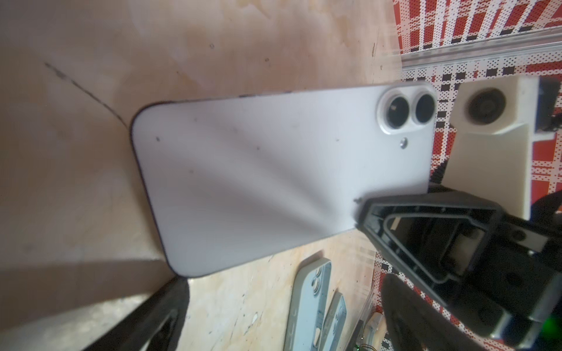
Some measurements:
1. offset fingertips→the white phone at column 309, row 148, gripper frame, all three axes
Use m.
About 0.012 meters right, 0.058 meters up and 0.021 meters forward.
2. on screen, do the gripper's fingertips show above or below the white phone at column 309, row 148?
In the shot, the gripper's fingertips are below the white phone at column 309, row 148.
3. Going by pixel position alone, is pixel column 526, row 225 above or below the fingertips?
Pixel column 526, row 225 appears above the fingertips in the photo.
